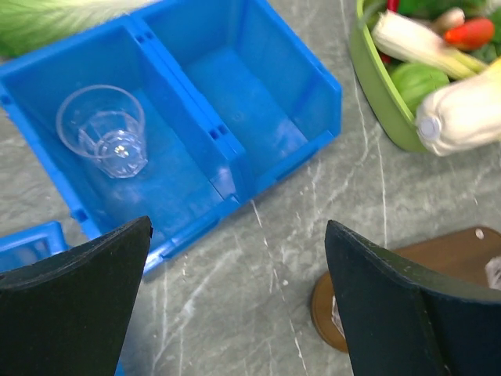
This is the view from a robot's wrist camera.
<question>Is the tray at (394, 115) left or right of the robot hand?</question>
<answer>Right.</answer>
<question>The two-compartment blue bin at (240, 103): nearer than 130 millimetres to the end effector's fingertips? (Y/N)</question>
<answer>N.</answer>
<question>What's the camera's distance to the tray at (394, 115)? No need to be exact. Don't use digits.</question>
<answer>Four hundred twenty-four millimetres.</answer>
